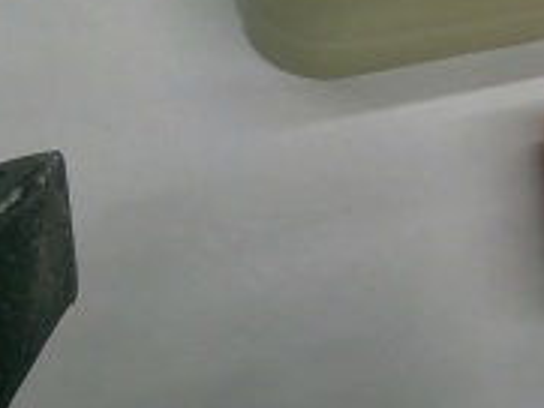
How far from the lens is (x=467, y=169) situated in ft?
0.509

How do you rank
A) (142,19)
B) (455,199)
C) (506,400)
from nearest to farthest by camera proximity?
(506,400)
(455,199)
(142,19)

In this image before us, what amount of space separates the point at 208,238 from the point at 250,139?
2.7 cm

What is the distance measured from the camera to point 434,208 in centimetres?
15.0

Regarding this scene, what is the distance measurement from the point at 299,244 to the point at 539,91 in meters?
0.078

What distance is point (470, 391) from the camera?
13.1cm

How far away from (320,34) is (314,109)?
0.019 metres

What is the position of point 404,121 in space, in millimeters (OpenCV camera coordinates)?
(33, -21, 161)

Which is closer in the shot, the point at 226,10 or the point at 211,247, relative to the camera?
the point at 211,247

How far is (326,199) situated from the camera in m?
0.150

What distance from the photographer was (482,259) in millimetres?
144

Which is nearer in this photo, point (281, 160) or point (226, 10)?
point (281, 160)

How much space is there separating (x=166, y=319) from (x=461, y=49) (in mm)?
102

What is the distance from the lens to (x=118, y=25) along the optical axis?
0.171 metres

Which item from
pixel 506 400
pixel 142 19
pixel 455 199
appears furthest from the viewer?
pixel 142 19

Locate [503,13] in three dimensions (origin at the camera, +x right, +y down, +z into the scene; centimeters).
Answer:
(5.9, -4.9, 16.2)

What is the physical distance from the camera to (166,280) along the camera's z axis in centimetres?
13.9

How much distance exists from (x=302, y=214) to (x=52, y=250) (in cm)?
6.8

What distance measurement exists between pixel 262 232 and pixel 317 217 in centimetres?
1.3

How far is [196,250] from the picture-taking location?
143mm

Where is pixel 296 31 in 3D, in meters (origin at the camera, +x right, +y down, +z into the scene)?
(0.006, -0.042, 0.154)

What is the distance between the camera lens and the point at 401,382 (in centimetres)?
13.1

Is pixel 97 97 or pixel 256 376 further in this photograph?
pixel 97 97
